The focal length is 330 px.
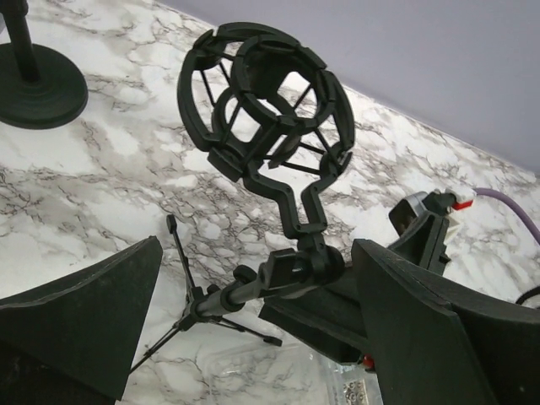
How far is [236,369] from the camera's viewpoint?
36.5cm

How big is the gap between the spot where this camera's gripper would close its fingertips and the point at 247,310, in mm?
268

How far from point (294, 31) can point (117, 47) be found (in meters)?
0.28

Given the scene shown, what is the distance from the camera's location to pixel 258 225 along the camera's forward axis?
0.44m

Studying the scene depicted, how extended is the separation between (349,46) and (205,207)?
38.4cm

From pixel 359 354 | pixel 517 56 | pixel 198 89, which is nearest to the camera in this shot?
pixel 359 354

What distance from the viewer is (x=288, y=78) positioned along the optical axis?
0.57 metres

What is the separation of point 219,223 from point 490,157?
69.7cm

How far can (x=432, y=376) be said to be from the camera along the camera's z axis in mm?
79

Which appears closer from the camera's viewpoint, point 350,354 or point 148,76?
point 350,354

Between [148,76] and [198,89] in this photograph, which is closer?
[148,76]

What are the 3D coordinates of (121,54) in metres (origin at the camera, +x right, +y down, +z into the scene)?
(-0.206, -0.209, 0.449)

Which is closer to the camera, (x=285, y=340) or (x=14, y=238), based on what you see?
(x=14, y=238)

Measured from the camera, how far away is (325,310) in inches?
8.23

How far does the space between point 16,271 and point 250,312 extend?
0.796ft

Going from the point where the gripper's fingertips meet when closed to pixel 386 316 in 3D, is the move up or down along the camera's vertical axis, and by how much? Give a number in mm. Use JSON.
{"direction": "down", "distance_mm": 17}

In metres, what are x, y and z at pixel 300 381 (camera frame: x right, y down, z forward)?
(0.034, 0.208, 0.391)

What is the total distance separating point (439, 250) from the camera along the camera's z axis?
0.21 metres

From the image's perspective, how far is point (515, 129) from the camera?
715 millimetres

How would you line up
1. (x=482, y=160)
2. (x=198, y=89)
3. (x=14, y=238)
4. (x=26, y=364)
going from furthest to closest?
(x=482, y=160) → (x=198, y=89) → (x=14, y=238) → (x=26, y=364)

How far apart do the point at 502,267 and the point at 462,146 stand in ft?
0.90

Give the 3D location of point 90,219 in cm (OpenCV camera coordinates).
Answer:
(-19.8, 1.4, 35.7)

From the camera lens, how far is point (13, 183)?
1.110ft

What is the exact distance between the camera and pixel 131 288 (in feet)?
0.38

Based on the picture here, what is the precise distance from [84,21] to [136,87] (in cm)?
11.6

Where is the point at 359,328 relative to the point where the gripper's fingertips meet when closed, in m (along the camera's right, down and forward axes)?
(0.061, 0.058, 0.057)

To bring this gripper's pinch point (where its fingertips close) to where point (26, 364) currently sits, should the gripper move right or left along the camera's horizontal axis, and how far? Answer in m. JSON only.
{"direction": "left", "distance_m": 0.043}
